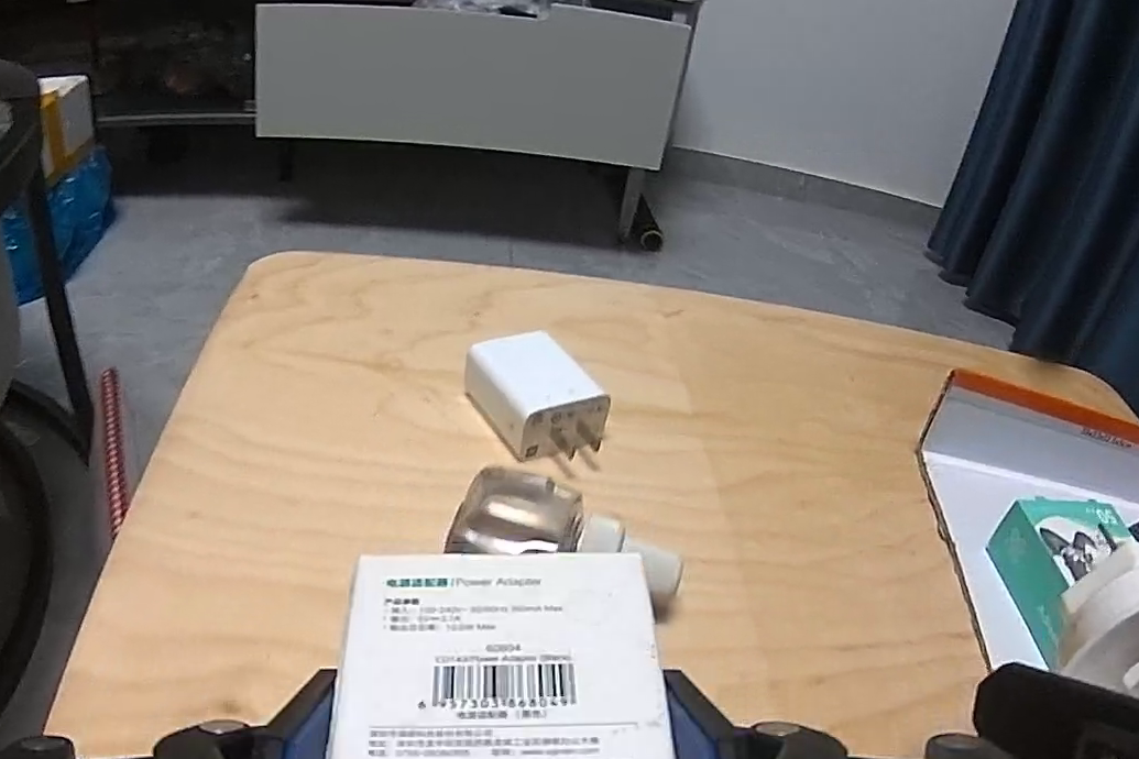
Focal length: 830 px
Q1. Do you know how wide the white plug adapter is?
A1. 5.7 cm

